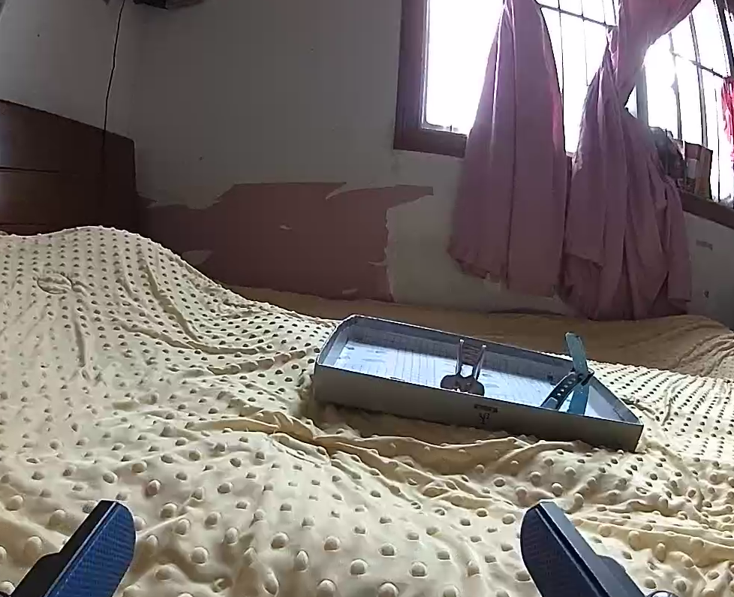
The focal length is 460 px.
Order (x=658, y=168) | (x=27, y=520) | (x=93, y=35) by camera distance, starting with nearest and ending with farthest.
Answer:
1. (x=27, y=520)
2. (x=93, y=35)
3. (x=658, y=168)

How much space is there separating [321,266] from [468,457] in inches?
44.85

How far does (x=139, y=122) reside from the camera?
137.8 cm

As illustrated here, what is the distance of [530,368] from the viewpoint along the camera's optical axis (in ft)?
2.084

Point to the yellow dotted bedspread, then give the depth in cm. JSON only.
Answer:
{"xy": [186, 453], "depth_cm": 28.2}

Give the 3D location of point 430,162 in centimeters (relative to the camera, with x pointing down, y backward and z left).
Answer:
(-43.1, -140.9, -20.2)

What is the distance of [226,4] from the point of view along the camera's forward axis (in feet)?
4.405

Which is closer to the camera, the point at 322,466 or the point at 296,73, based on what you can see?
the point at 322,466

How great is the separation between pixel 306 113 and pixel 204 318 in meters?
0.989

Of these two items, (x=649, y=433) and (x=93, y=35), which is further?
(x=93, y=35)

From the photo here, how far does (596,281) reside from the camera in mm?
1382

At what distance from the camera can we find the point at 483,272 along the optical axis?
140.7 centimetres

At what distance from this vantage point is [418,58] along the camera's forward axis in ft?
4.500

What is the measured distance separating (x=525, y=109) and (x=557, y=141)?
5.60 inches

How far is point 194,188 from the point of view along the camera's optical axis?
1421 mm

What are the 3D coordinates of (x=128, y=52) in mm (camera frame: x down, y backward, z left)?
(-861, -1244, 756)

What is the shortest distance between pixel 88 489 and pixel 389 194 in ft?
4.275

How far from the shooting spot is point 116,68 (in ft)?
3.919
